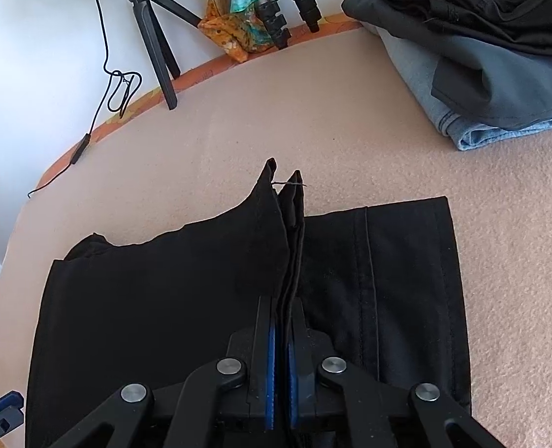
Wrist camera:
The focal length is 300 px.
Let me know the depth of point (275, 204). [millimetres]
153 millimetres from the camera.
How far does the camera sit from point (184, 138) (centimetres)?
Roughly 31.1 centimetres.
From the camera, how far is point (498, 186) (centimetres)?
Its depth is about 14.6 centimetres.
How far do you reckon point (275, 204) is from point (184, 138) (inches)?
Approximately 8.1 inches.
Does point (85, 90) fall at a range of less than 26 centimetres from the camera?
No.
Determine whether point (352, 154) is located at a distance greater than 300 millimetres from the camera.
No.
